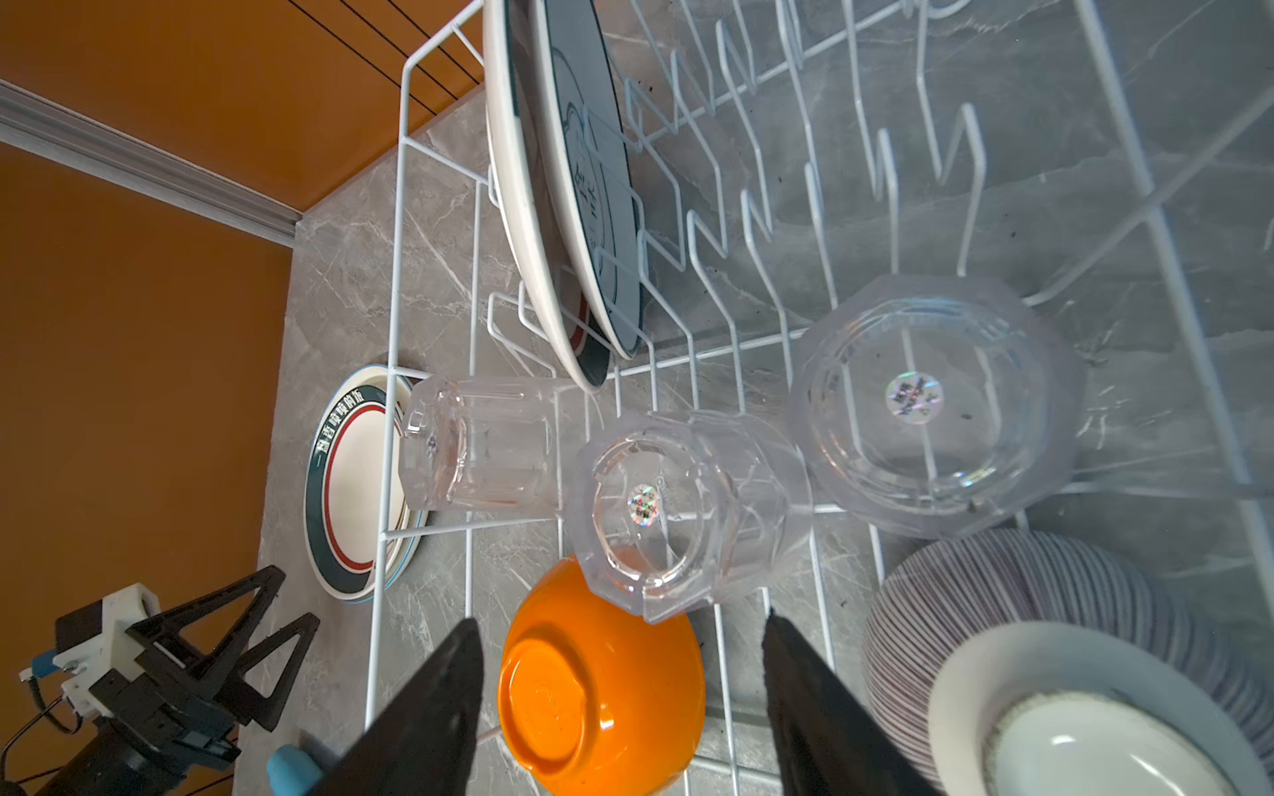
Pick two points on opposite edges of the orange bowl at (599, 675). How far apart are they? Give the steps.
Real size ~ 10.2 cm
Opposite edges: (505, 645), (697, 746)
Size in the image = sqrt((697 - 505)**2 + (746 - 645)**2) = 217 px
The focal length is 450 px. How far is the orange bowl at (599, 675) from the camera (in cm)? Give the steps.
Depth = focal length * real size / size in the image = 450 * 10.2 / 217 = 21.2 cm
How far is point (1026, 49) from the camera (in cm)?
21.1
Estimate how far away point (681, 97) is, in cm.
31.4
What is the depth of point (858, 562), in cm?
21.6
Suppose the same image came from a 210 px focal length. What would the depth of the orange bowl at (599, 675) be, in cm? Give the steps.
Depth = focal length * real size / size in the image = 210 * 10.2 / 217 = 9.9 cm
